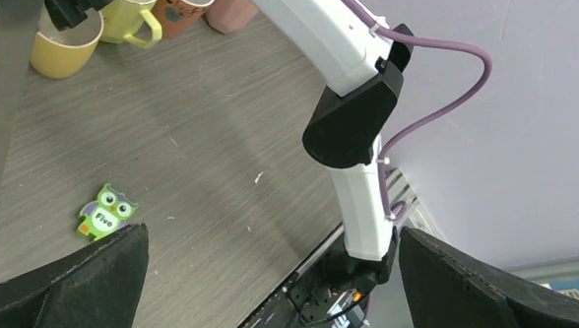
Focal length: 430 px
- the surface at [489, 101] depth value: 74.4 cm
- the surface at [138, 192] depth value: 56.5 cm
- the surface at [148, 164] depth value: 58.7 cm
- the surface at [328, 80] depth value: 38.7 cm
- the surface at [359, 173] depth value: 46.5 cm
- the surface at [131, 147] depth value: 58.1 cm
